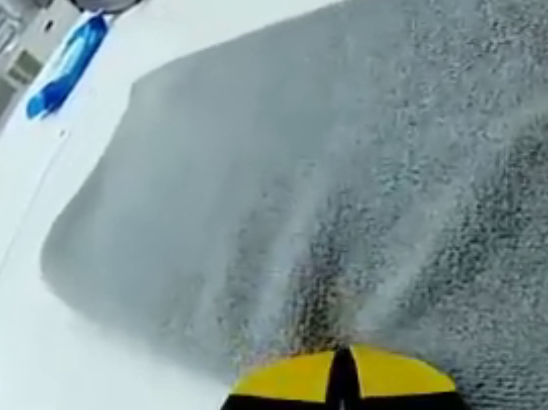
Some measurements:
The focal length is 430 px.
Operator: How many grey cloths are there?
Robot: There is one grey cloth.
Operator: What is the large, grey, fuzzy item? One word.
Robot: Towel
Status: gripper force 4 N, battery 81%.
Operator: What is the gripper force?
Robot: The gripper force is 4 N.
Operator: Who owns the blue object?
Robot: Can't tell from the photo.
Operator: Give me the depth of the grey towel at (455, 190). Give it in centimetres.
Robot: Roughly 12.0cm from the viewpoint.
